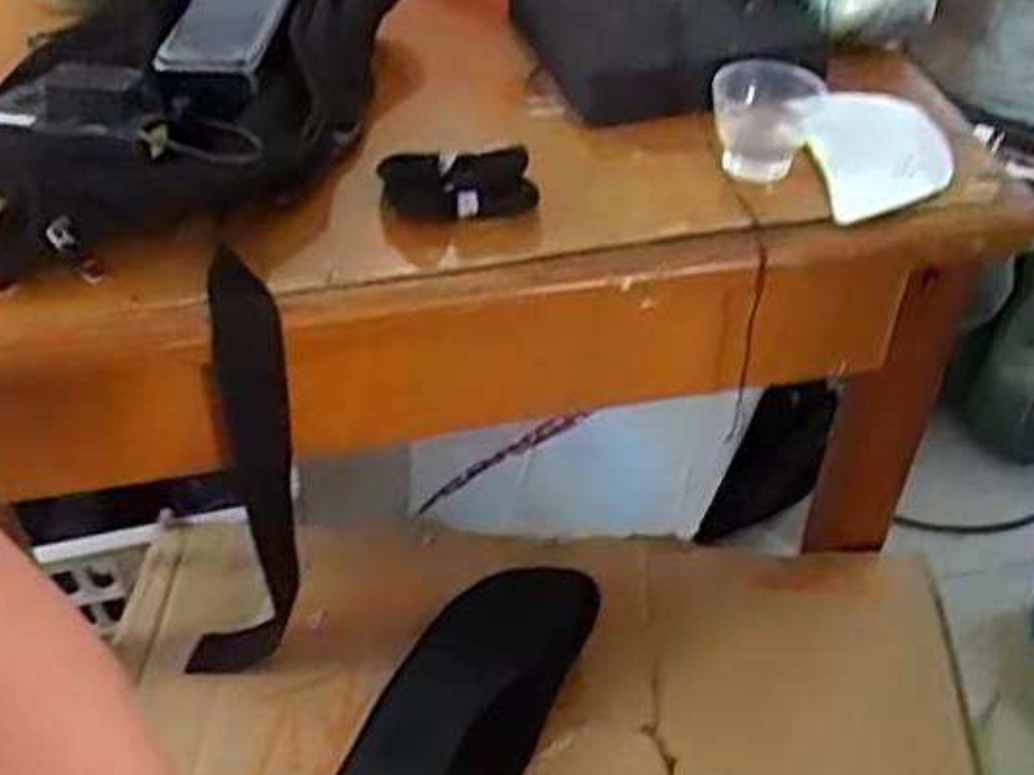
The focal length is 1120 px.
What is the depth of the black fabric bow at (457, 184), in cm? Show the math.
Opposite edges: (381, 194), (535, 184)
Physical size ≈ 7.7 cm
Size in pixels = sqrt((535 - 381)^2 + (194 - 184)^2) = 154 px
Distance from the camera = focal length * physical size / size in pixels = 1120 * 7.7 / 154 = 56.0 cm
